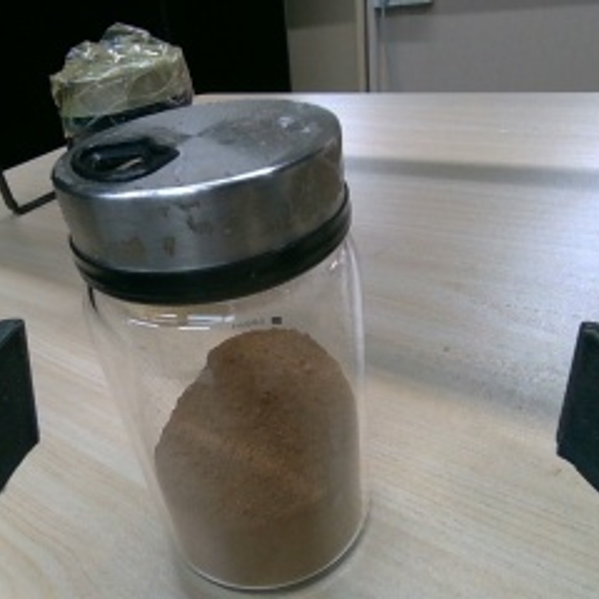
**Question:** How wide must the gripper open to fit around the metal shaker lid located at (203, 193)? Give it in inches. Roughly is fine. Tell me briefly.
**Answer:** 2 inches

